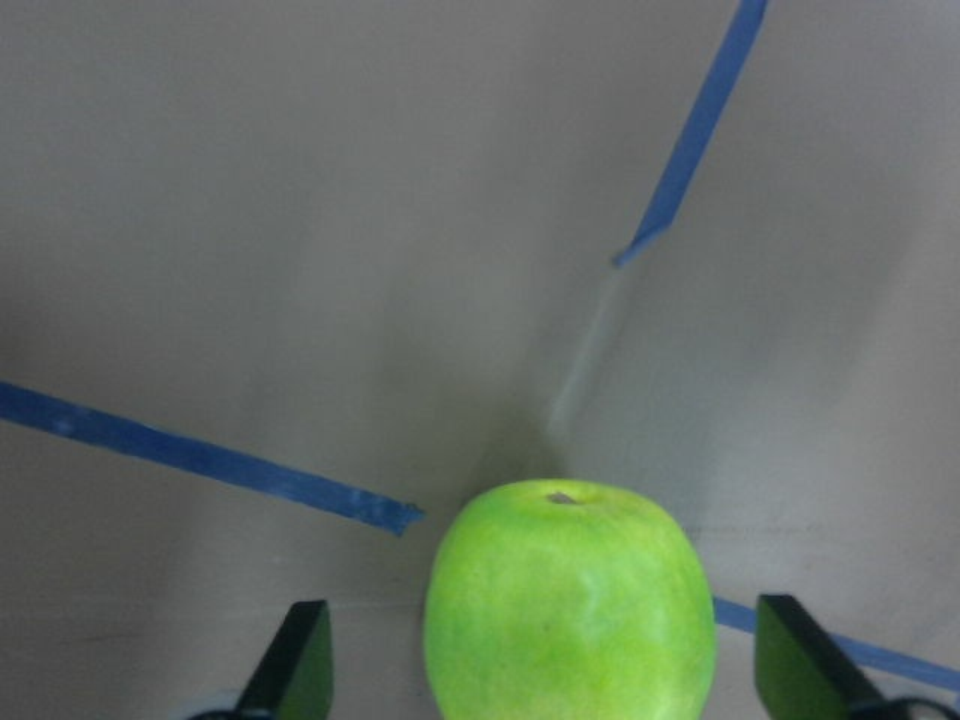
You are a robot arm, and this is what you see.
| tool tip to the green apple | 1.4 cm. |
